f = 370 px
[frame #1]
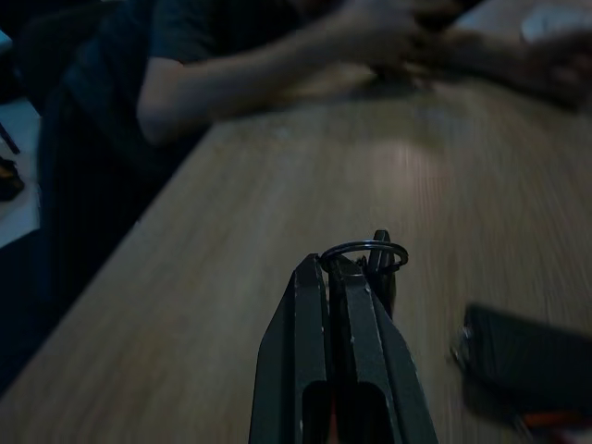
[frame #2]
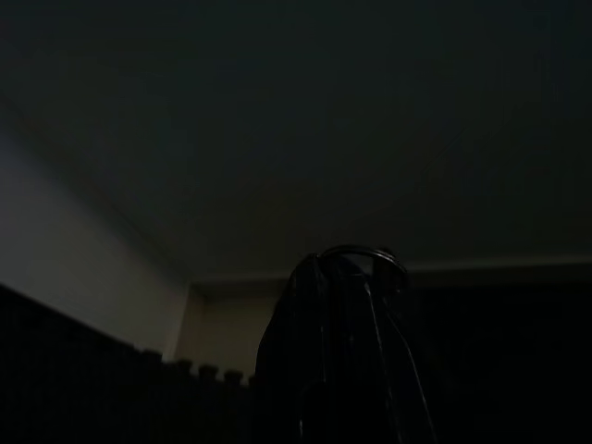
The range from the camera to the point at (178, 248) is 29.9 inches.
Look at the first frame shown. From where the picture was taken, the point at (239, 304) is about 9.5 inches away.
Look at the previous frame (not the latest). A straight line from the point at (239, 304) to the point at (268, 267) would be 1.4 inches long.
